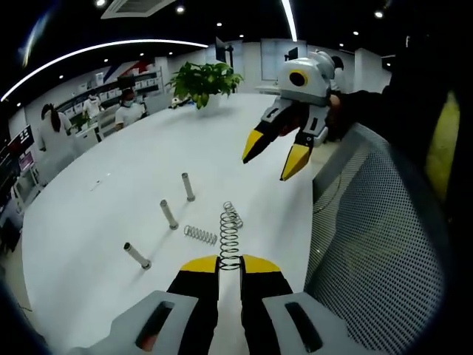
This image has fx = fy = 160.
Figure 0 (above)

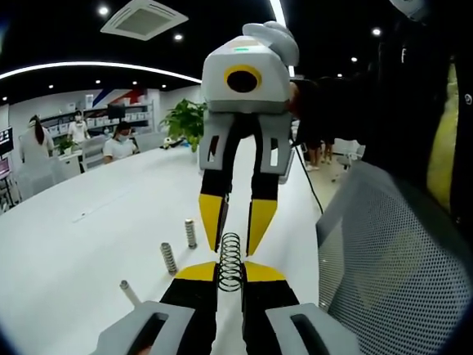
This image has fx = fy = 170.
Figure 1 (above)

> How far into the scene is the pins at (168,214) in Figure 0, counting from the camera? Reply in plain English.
The camera's distance to the pins at (168,214) in Figure 0 comes out to 0.22 m.
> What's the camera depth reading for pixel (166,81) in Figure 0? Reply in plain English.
The image puts pixel (166,81) in Figure 0 at a depth of 4.92 m.
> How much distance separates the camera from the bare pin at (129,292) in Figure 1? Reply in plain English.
The depth at the bare pin at (129,292) in Figure 1 is 0.13 m.
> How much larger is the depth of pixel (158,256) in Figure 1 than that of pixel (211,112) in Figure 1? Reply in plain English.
Seen from the camera, pixel (158,256) in Figure 1 lies further off than pixel (211,112) in Figure 1 by about 0.10 m.
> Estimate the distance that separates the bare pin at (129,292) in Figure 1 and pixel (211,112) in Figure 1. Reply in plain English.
The vector from the bare pin at (129,292) in Figure 1 to pixel (211,112) in Figure 1 has a length of 0.22 m.
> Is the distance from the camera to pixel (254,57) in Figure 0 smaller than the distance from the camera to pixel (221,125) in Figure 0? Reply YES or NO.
NO
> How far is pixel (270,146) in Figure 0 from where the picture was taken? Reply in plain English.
The distance from the camera to pixel (270,146) in Figure 0 is 0.46 m.
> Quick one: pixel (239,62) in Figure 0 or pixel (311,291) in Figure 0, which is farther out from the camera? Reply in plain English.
For pixel (311,291) in Figure 0 versus pixel (239,62) in Figure 0, the deeper object is pixel (239,62) in Figure 0.
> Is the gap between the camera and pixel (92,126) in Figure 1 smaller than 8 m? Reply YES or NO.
YES
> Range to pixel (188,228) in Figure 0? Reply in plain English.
The camera's distance to pixel (188,228) in Figure 0 comes out to 0.24 m.
